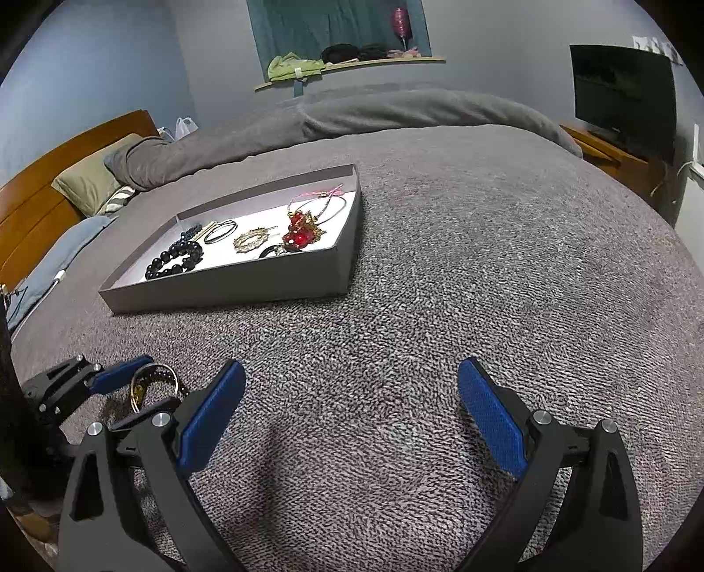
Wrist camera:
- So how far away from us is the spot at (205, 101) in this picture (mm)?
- 1850 millimeters
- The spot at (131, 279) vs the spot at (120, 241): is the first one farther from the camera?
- No
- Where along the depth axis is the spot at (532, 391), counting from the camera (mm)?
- 111 millimeters
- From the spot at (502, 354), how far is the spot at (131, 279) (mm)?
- 393 millimeters
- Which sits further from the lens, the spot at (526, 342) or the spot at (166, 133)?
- The spot at (166, 133)
